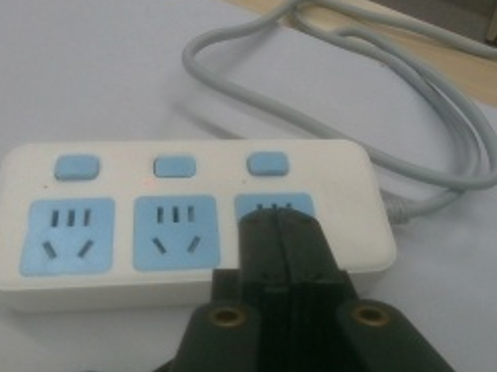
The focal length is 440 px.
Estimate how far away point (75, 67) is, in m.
0.261
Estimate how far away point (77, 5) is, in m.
0.290
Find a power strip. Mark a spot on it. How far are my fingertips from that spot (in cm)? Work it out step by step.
Where the fingertips would meet: at (270, 250), depth ~ 11.2 cm
Power strip: at (112, 235), depth ~ 17.5 cm
Forward = object depth - fingertip depth = 17.5 - 11.2 = 6.3 cm
Right of the fingertips ~ -5.8 cm
Down from the fingertips ~ -0.1 cm
Straight-line distance = sqrt(forward**2 + right**2 + down**2) = sqrt(6.3**2 + (-5.8)**2 + (-0.1)**2) = 8.6 cm
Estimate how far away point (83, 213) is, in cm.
17.9
